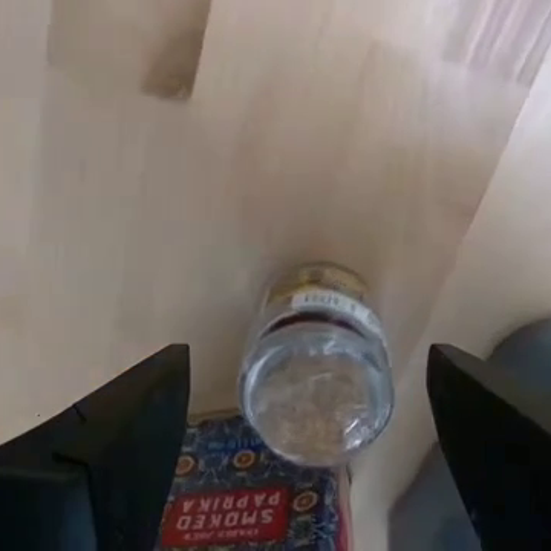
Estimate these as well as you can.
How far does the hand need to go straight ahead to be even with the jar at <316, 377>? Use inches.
0.3
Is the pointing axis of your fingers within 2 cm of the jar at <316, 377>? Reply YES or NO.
YES
